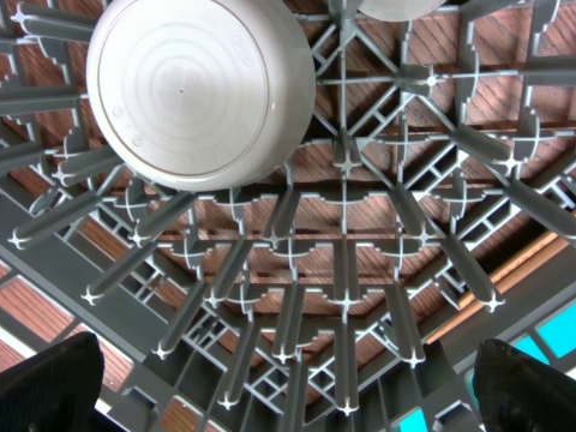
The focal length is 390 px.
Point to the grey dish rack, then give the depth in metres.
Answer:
(387, 240), 0.270 metres

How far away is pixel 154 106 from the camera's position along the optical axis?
183 mm

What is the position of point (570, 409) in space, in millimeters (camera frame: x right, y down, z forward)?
(47, 32, 64)

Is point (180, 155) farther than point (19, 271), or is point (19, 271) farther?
point (19, 271)

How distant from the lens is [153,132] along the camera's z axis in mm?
187

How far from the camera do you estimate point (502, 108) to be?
0.249 m

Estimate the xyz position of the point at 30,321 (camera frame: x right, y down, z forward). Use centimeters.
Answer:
(-23.6, 9.6, 35.5)

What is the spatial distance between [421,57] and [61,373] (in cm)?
24.9

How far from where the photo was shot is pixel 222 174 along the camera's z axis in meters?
0.192

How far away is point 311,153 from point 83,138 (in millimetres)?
158

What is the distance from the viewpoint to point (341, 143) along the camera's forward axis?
0.248 meters

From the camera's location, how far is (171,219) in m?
0.240

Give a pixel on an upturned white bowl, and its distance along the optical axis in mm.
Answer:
(199, 89), 177 mm

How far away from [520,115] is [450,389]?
17.7 centimetres

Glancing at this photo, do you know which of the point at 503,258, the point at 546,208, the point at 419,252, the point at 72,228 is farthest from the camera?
the point at 72,228

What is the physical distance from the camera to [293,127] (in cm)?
19.6

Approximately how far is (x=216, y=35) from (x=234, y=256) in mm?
142

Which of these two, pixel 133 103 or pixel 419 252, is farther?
pixel 419 252

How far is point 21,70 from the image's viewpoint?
269 mm
